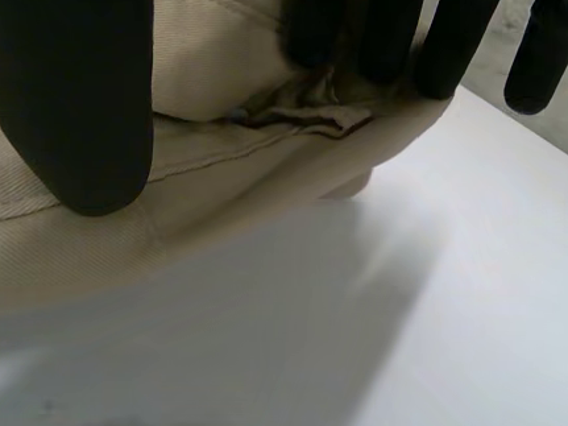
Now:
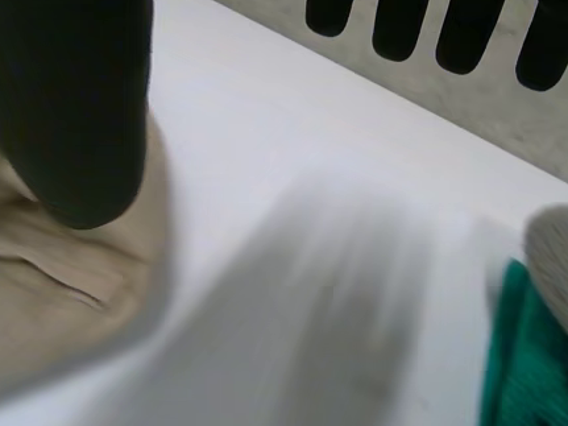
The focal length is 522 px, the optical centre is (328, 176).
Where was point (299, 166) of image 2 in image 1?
[549, 236]
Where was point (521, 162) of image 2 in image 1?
out of view
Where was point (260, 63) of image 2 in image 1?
[466, 118]
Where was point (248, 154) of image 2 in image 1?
[505, 218]
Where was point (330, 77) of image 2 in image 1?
[524, 139]
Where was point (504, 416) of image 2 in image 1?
out of view
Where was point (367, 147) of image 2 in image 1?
out of view
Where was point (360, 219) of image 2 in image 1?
out of view
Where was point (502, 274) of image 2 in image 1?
out of view
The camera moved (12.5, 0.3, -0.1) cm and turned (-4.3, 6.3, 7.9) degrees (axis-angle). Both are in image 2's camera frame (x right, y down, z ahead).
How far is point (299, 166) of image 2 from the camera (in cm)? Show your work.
In image 1: (549, 236)
Lens distortion: small
With the camera's turn undone = (549, 236) rotated by (4.3, -6.3, -7.9) degrees = (487, 169)
Parallax in x = 487 - 299 = 188 px
Pixels from centre = 487 - 328 = 159 px
Depth = (focal length * move right - pixels from centre * move ahead) / parallax = (522 * 12.5 - 159 * (-0.1)) / 188 = (6525 - (-15.9)) / 188 = 6540.9 / 188 = 34.8 cm
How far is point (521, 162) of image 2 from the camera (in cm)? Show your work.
In image 1: out of view, so can't triangulate
Depth ~ 55.2 cm
